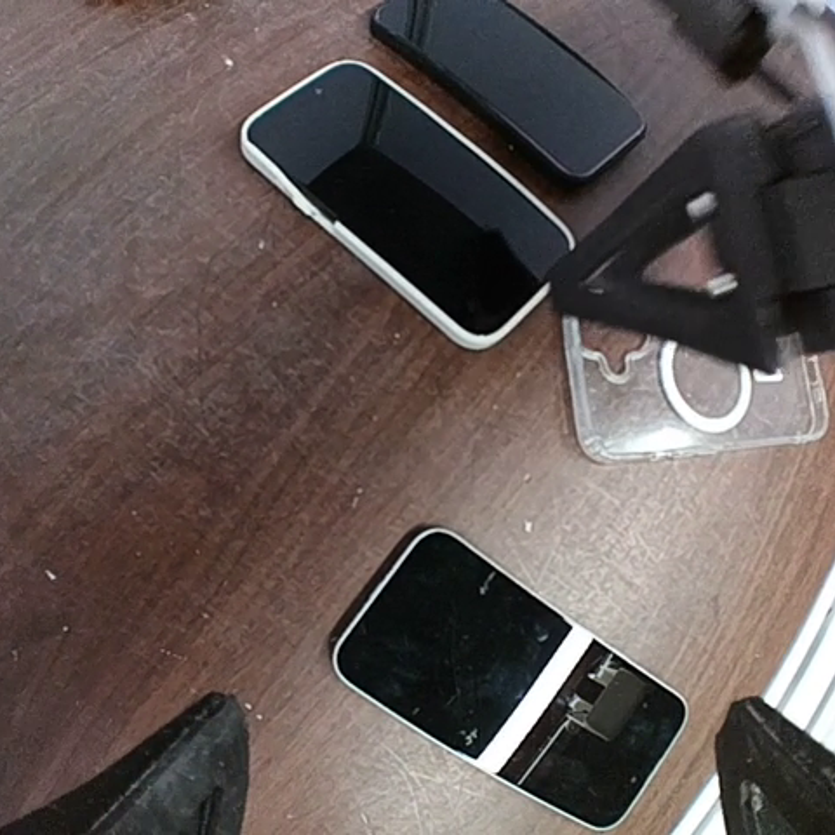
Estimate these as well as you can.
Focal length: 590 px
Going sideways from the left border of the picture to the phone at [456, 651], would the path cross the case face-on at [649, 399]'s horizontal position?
no
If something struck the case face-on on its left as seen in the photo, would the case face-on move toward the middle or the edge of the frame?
the edge
